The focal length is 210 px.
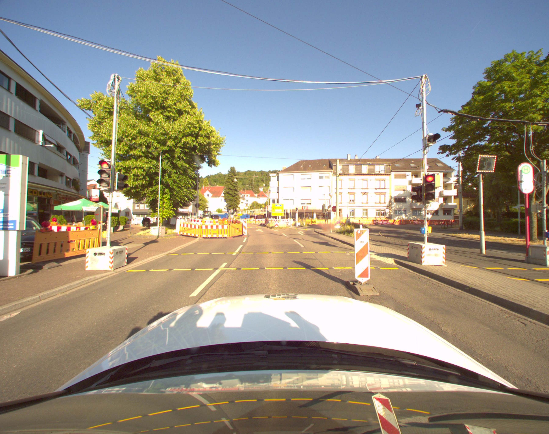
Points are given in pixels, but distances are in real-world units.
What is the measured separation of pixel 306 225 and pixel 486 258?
26026 millimetres

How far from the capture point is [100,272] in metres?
5.85

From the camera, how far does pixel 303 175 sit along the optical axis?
161 feet

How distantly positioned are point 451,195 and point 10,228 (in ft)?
198

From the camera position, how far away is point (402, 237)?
1680 cm

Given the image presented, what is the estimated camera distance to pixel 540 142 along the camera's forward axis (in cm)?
1168

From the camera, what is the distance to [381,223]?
134ft

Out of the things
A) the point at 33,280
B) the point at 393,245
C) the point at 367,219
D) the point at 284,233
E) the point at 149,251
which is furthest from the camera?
the point at 367,219

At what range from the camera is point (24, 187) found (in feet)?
17.4

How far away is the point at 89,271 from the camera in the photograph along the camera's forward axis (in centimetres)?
584

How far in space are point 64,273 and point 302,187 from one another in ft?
150

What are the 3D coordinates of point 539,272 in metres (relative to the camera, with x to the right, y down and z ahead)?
(7.70, 1.65, 6.06)

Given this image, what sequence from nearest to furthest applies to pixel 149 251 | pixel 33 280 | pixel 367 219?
pixel 33 280
pixel 149 251
pixel 367 219

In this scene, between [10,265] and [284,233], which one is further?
[284,233]

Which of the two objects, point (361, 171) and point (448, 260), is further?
point (361, 171)

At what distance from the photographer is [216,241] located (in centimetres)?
1366

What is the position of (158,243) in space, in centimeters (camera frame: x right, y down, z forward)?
(-704, 161, 1206)

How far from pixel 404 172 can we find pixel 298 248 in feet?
155

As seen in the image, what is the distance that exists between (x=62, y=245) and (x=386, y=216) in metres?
51.0

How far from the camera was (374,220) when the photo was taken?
134 feet

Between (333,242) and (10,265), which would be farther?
(333,242)

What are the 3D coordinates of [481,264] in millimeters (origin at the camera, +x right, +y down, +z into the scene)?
(7052, 1672, 7138)

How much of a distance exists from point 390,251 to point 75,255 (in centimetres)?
1216
